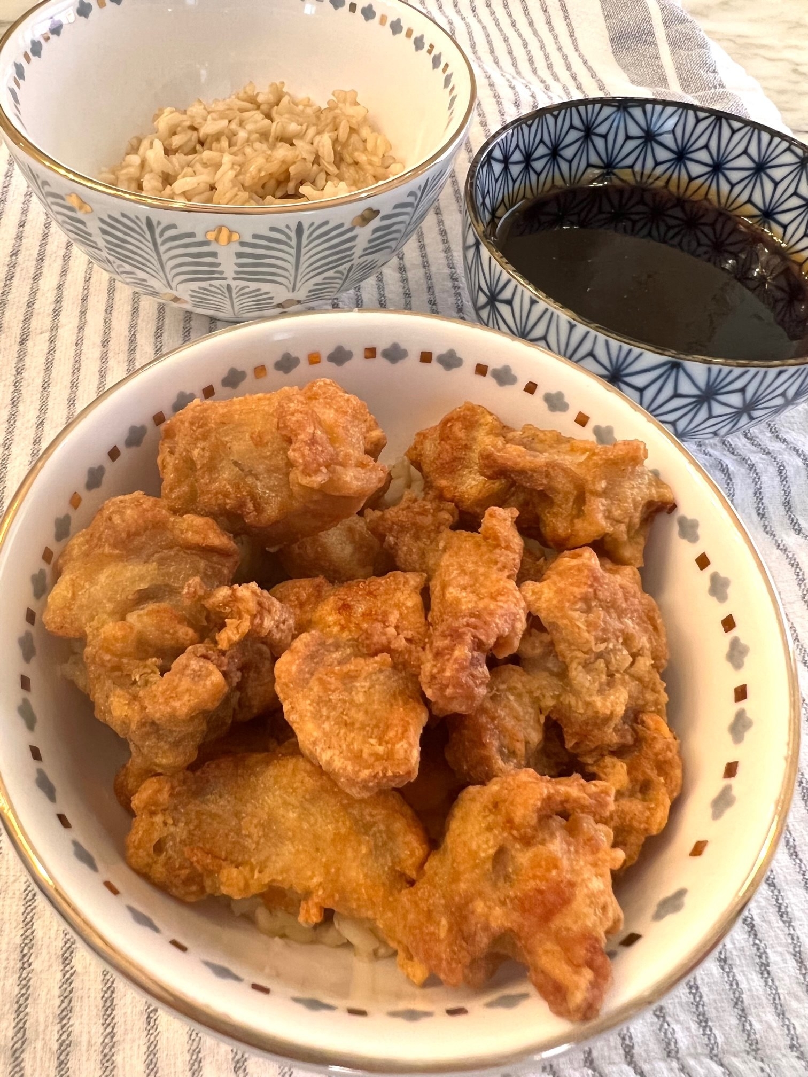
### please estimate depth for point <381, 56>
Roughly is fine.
about 0.34 metres

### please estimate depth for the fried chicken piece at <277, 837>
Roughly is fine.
about 0.21 metres

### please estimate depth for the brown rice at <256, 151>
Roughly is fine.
about 0.32 metres

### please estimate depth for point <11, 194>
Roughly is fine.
about 0.35 metres

